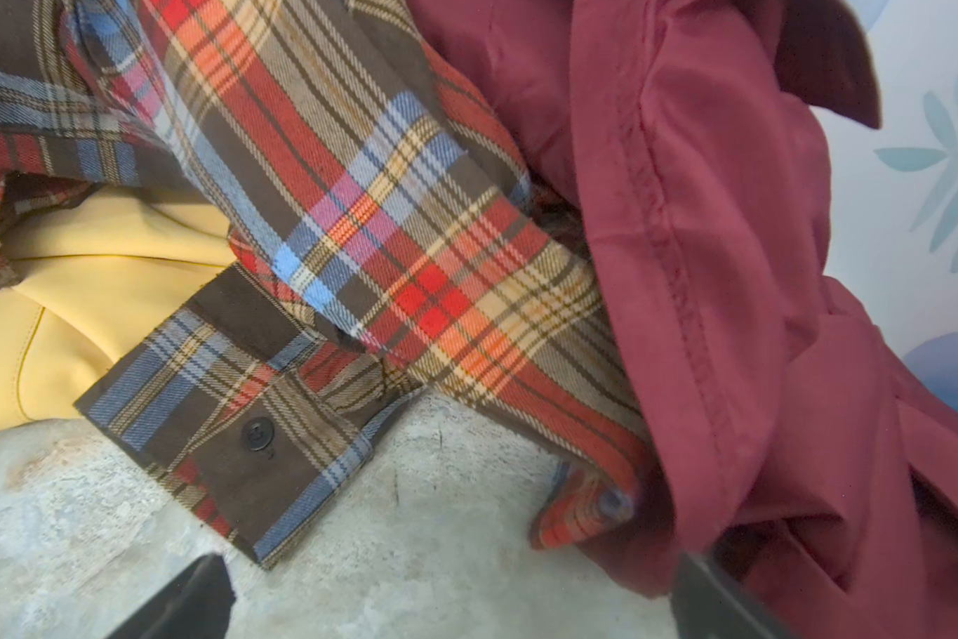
wrist cam says up or down from the gripper's centerline for the plaid shirt at (59, 41)? up
Aligning with the maroon garment at (643, 24). Lateral correction? Vertical correction? Measure in mm. 46 mm right; 94 mm up
Check whether the cloth at (110, 261) sits less than 100 mm away from the jaw tips. no
You're trying to reach the plaid shirt at (59, 41). Move left or right? left
what depth is the maroon garment at (643, 24) at
Measure in mm. approx. 107 mm
